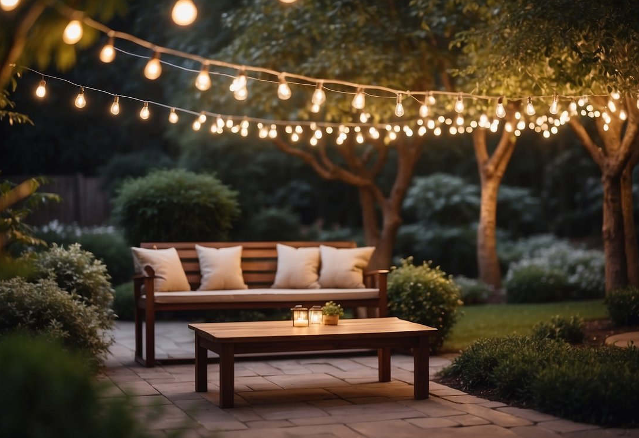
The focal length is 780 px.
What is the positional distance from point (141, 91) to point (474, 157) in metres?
7.67

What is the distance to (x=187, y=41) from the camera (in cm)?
1308

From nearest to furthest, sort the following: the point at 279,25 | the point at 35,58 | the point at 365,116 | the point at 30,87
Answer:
the point at 35,58 < the point at 365,116 < the point at 279,25 < the point at 30,87

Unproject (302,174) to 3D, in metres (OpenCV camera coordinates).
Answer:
(-0.37, -1.00, 17.68)

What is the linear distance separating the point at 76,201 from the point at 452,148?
7893mm

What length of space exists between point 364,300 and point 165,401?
2.43 m

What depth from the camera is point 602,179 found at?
849 centimetres

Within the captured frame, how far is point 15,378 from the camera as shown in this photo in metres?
2.88

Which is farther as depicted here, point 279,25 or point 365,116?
point 279,25

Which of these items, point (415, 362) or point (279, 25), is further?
point (279, 25)

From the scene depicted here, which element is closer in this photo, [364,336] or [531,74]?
[364,336]

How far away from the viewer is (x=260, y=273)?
7.65 m

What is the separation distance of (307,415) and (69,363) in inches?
74.2

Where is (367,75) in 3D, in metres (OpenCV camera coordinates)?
(0.63, -1.87, 10.19)

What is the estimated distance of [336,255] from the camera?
7485 mm

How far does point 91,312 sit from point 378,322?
2.20 meters

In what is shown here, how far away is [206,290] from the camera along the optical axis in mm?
7142

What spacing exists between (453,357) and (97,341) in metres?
3.06

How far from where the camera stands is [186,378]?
6011 mm

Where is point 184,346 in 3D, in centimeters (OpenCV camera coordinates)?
(-131, 124, 760)

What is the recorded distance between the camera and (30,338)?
4.92 m

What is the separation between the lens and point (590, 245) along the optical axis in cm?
1642

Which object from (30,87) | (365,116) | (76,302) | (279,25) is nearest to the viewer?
(76,302)
